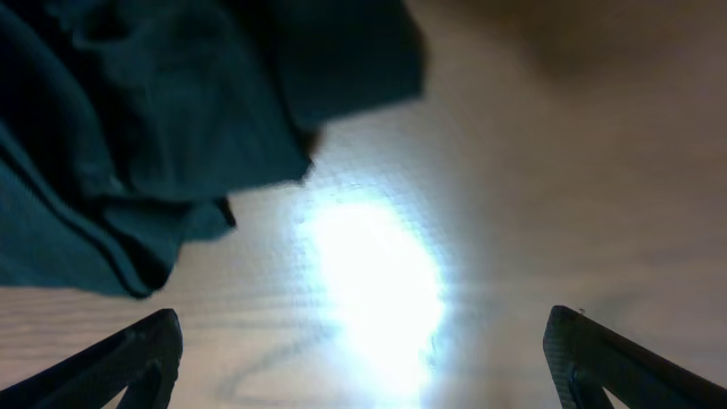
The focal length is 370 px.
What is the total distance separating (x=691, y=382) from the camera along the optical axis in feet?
0.201

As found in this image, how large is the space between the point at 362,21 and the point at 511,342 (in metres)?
0.184

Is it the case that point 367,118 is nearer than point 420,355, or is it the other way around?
point 367,118

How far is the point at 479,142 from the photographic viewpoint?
169mm

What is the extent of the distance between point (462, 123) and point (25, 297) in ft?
0.962

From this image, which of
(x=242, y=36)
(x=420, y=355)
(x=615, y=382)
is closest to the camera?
(x=615, y=382)

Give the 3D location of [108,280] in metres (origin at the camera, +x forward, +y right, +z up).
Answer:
(0.182, -0.125, -0.039)

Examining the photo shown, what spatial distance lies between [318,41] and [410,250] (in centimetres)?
11.0

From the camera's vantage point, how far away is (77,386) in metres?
0.063

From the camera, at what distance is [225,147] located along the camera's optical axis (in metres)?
0.148

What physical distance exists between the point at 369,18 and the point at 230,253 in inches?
5.59

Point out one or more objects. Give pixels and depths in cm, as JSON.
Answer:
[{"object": "blurred T-shirt", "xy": [138, 149], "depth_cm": 15.8}, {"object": "table", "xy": [375, 285], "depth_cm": 20.4}]

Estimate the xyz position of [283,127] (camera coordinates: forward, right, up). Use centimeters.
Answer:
(14.3, -3.0, 2.9)

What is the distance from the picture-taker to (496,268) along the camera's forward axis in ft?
0.627

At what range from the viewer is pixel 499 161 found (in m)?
0.171

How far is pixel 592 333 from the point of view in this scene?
0.079 m

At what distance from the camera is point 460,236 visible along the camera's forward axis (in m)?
0.187

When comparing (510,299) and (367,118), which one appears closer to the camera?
(367,118)
